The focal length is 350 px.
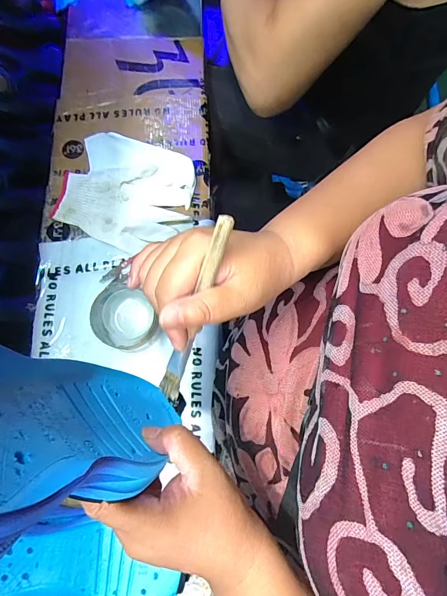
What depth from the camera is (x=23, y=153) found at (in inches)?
24.72

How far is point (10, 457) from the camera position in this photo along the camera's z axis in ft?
0.462

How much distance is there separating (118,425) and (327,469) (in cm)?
13.8

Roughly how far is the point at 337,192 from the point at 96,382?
0.246 meters

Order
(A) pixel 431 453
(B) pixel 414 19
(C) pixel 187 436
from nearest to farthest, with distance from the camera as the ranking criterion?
(A) pixel 431 453 → (C) pixel 187 436 → (B) pixel 414 19

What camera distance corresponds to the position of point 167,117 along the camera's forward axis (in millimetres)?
587

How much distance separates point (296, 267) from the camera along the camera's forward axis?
274 millimetres

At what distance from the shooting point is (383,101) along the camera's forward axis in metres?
0.630

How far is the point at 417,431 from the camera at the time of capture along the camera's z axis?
0.168 meters

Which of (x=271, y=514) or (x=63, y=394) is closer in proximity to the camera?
(x=63, y=394)

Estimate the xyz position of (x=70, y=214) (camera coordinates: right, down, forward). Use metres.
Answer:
(-0.225, -0.123, 0.520)

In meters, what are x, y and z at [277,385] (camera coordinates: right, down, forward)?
(0.047, 0.076, 0.308)

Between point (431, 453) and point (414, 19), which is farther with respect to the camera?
point (414, 19)

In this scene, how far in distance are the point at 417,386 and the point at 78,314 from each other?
44.0 centimetres

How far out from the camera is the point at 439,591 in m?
0.148

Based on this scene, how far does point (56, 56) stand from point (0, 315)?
505 millimetres

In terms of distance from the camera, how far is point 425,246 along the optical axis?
0.657 ft

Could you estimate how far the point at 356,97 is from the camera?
61.8 centimetres

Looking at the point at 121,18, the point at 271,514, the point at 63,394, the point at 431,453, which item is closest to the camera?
the point at 431,453

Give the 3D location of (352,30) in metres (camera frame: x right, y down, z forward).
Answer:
(0.153, -0.315, 0.418)

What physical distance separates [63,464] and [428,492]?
164 mm

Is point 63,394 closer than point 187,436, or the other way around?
point 63,394

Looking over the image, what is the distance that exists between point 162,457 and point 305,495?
96mm
